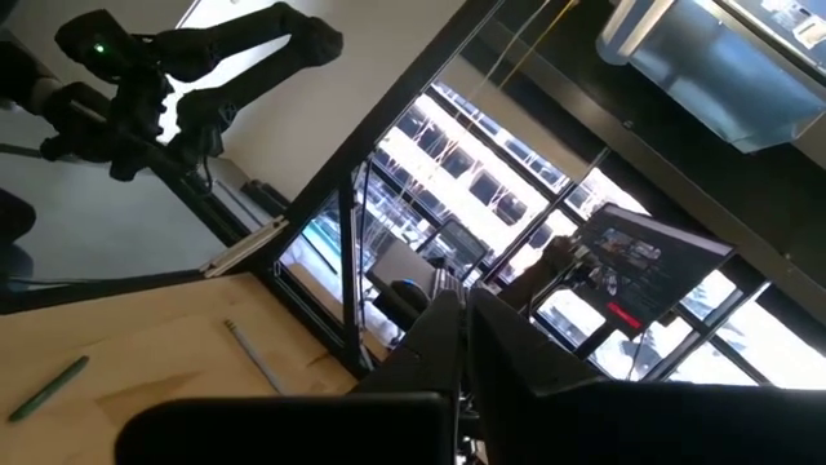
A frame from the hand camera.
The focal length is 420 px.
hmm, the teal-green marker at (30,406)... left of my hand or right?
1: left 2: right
1
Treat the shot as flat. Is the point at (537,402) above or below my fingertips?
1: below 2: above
1
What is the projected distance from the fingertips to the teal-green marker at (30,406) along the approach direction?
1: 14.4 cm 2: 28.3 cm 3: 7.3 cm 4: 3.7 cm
1
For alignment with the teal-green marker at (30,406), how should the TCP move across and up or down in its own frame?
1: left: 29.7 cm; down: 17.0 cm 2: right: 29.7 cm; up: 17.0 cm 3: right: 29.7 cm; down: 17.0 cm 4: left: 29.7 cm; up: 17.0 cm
1
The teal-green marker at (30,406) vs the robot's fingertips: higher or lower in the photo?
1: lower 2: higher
1
